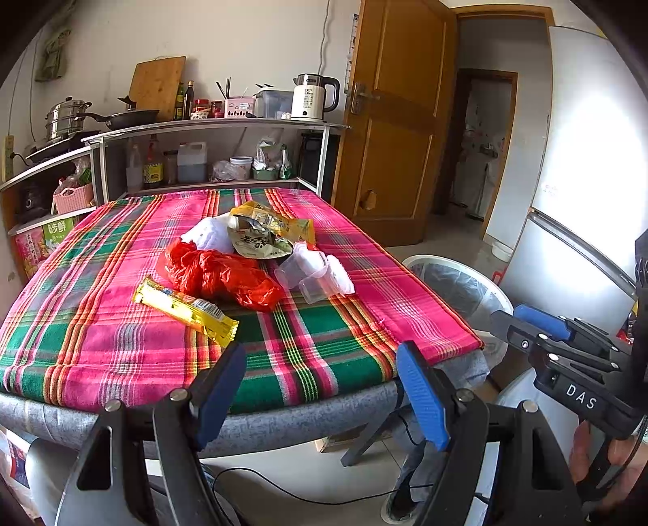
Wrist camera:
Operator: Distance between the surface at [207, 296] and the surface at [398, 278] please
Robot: ~22.6 cm
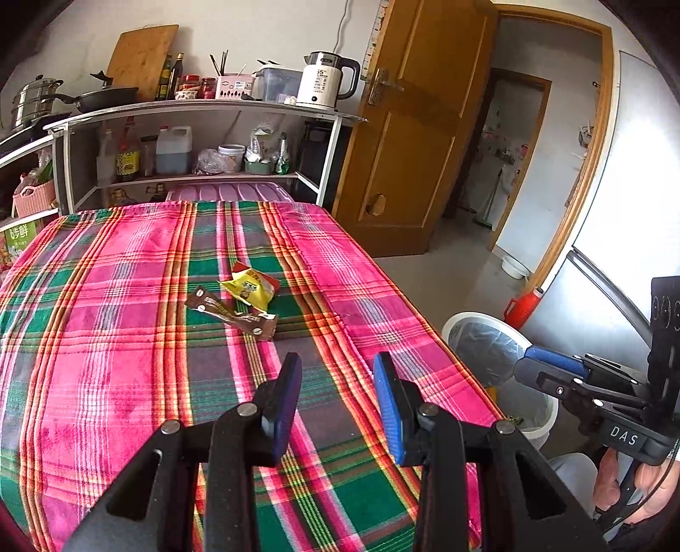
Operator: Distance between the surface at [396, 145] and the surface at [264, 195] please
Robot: ~65.3 cm
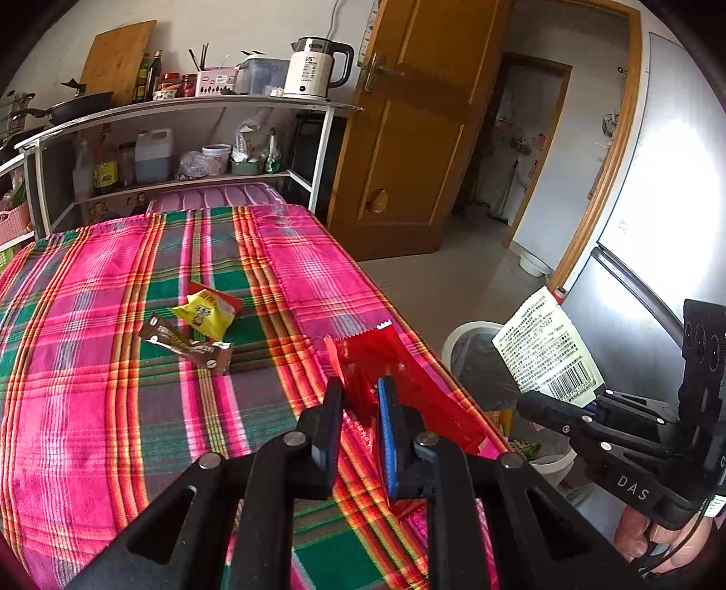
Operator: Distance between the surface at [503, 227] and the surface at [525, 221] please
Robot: ~93.8 cm
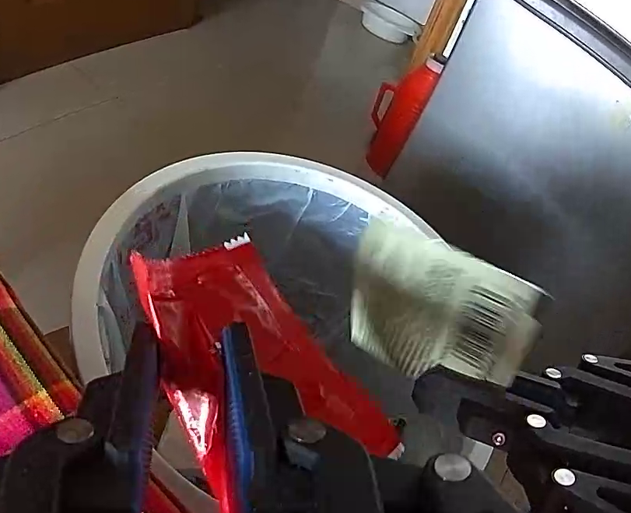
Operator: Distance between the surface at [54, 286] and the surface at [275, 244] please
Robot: ~52.1 cm
